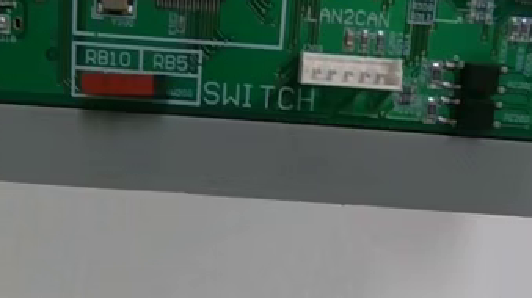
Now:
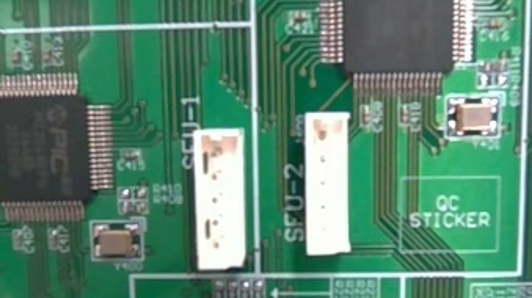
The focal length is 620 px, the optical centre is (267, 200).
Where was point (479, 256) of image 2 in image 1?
out of view
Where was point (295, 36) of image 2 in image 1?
out of view
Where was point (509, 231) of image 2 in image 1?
out of view
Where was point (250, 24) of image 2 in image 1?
out of view
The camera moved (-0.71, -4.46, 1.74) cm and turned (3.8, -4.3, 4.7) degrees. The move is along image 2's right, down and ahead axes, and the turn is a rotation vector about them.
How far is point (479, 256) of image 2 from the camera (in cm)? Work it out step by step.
Match in image 1: out of view, so can't triangulate
Depth by eye ~ 5.8 cm
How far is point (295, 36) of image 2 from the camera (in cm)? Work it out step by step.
Match in image 1: out of view, so can't triangulate
Depth by eye ~ 5.6 cm
